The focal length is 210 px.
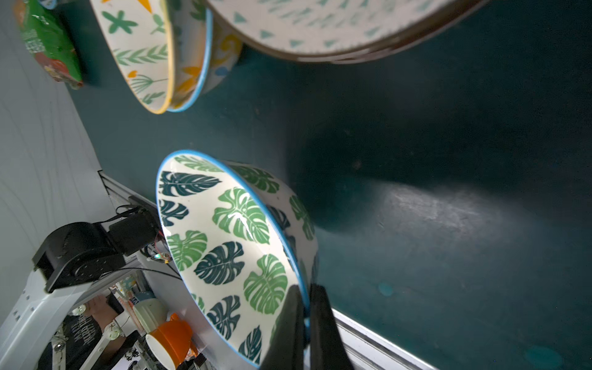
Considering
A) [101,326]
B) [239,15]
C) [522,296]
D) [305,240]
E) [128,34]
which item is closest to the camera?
[239,15]

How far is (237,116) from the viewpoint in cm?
18.6

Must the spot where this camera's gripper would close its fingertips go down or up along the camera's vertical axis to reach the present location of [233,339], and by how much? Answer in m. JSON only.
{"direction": "down", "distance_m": 0.043}

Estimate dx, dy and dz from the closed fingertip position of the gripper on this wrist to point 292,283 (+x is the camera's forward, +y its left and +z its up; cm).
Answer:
(4.6, 0.6, -1.4)

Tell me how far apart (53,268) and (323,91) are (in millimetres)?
428

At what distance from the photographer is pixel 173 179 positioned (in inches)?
4.94

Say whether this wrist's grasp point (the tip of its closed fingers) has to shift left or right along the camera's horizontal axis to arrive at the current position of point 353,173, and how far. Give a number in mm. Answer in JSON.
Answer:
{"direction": "right", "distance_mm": 37}

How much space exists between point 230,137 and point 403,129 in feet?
0.495

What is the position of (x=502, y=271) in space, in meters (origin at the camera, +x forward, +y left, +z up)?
(0.116, -0.113, -0.047)

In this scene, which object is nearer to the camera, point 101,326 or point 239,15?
point 239,15

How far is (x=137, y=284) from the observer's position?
67.1 cm

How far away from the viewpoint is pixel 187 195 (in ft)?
0.455

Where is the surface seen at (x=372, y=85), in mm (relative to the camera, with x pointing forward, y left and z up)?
(121, -43, 52)

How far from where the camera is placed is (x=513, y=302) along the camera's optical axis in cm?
11.8

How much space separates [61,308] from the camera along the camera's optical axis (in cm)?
33.0

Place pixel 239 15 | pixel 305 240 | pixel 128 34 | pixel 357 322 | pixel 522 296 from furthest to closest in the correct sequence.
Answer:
pixel 357 322 → pixel 128 34 → pixel 522 296 → pixel 305 240 → pixel 239 15

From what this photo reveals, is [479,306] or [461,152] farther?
[479,306]

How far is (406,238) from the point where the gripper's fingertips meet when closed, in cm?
8.6

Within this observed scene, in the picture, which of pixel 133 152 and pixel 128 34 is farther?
pixel 133 152

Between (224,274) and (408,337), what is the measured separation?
0.504 ft

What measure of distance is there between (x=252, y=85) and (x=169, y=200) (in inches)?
3.98

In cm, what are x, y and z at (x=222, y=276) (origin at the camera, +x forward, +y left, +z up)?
(15.5, 5.7, -6.6)

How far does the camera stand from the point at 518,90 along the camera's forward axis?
90mm

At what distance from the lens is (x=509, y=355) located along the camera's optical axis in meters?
0.129

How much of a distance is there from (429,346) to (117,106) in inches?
19.52

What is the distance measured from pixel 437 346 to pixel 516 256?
0.297ft

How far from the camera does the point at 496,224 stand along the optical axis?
0.363 ft
